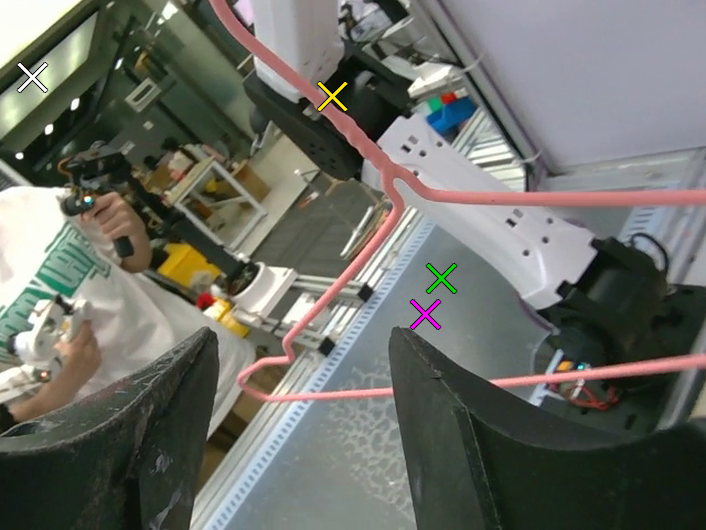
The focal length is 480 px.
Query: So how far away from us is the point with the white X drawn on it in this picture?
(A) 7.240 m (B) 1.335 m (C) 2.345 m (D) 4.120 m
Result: D
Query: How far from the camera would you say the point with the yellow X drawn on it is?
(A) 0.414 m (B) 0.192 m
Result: A
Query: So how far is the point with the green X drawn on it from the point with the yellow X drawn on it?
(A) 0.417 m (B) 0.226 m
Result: A
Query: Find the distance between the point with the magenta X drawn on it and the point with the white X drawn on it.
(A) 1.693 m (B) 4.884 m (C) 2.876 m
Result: B
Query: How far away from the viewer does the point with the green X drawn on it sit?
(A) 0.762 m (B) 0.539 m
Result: A
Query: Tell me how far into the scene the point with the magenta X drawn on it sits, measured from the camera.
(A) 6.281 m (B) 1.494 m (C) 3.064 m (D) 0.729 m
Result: D
